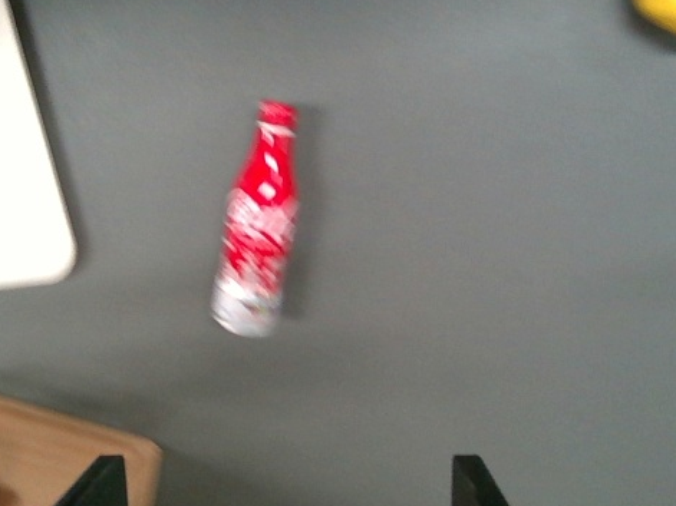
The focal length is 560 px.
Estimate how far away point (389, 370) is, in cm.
50.9
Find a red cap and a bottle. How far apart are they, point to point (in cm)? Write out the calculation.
Red cap: pixel (274, 111), depth ≈ 42.3 cm
Bottle: pixel (261, 211), depth ≈ 42.6 cm
Offset across the image ≈ 7.7 cm
Depth offset = 42.6 - 42.3 = 0.3 cm
Distance = √(offset across the image² + depth offset²) = √(7.7² + 0.3²) = 7.7 cm
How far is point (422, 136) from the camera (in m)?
0.45
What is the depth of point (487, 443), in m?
0.52
